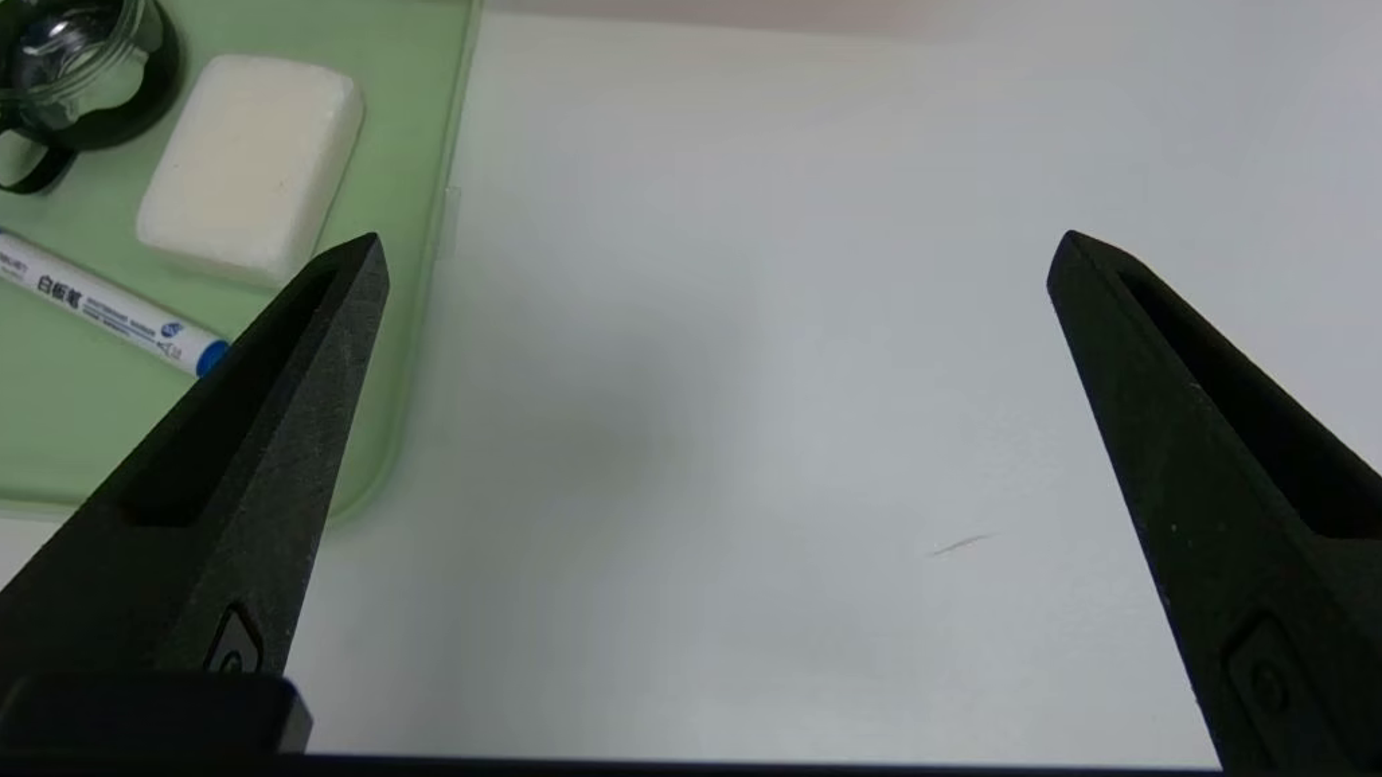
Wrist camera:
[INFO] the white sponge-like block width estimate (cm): 6.4
